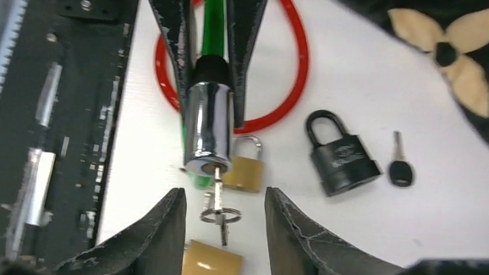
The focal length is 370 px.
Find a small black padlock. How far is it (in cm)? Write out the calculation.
Pixel: (347, 168)
Endpoints: (311, 159), (359, 139)
Size in the image = √((359 - 311)² + (159 - 139)²) = 52 px
Actual size ≈ 5.2 cm
Depth = focal length · actual size / size in the image = 370 · 5.2 / 52 = 37.0 cm
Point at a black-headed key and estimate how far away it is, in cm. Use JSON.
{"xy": [399, 171], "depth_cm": 37.8}
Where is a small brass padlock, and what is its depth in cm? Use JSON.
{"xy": [243, 178], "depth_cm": 35.1}
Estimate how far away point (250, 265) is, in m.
0.336
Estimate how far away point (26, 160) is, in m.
0.345
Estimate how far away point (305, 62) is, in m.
0.406
